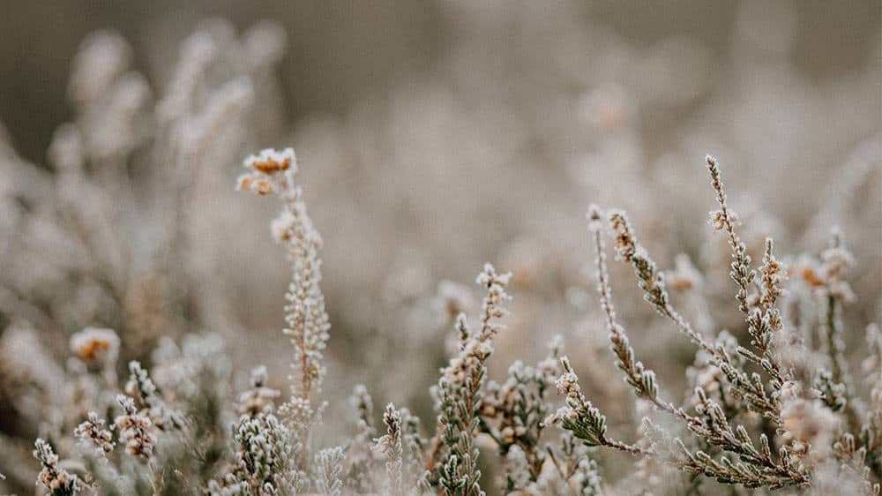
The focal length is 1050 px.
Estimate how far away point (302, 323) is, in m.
0.41
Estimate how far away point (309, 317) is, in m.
0.41
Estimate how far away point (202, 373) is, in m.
0.46
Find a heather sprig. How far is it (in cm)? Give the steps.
Pixel: (301, 283)
Endpoints: (277, 151), (303, 458)
Apparent span = sqrt((303 - 277)^2 + (458 - 151)^2) = 308 px
Actual span ≈ 12.0 cm
Distance from the camera = focal length * actual span / apparent span = 1050 * 12.0 / 308 = 40.9 cm
